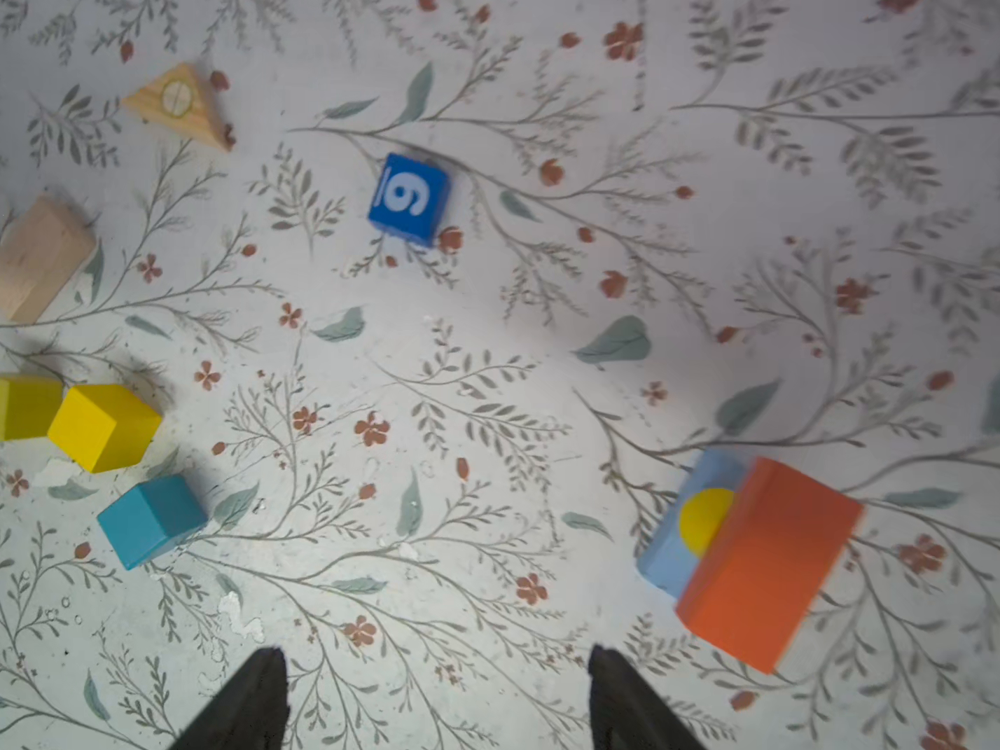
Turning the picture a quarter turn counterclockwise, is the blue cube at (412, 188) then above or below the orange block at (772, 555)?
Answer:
Below
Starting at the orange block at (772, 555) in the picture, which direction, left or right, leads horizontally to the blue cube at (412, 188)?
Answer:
Left
